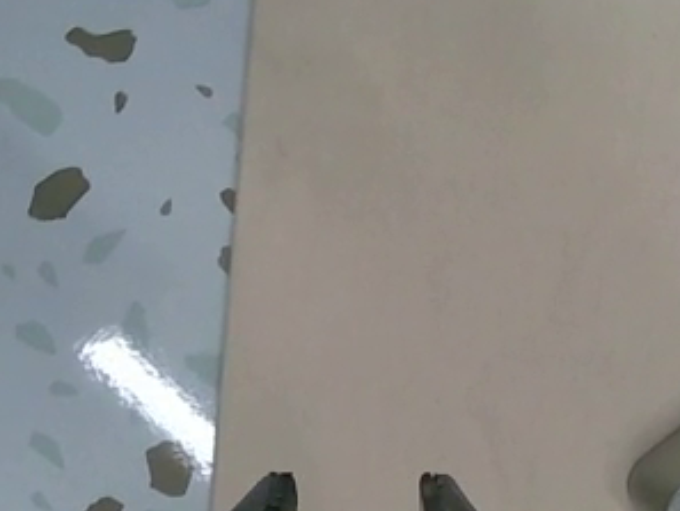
Tell me the distance from the viewpoint to the surface at <463, 340>. Measure in meters.
0.316
How much distance lies between the surface at <463, 340> and the surface at <46, 214>, point to point in meters?
0.144
How far away from the viewer does the surface at <19, 397> sit in meters?
0.292
Can you tell me which is farther away, the surface at <598, 392> or the surface at <40, 173>?
surface at <598, 392>
how far between the surface at <598, 392> and the surface at <420, 156>
Measure in meters.
0.113
How far is the surface at <46, 214> from where the picture was taken in meters?
0.283
Is the gap between the camera and the surface at <514, 255> smaller than 0.42 m?
yep
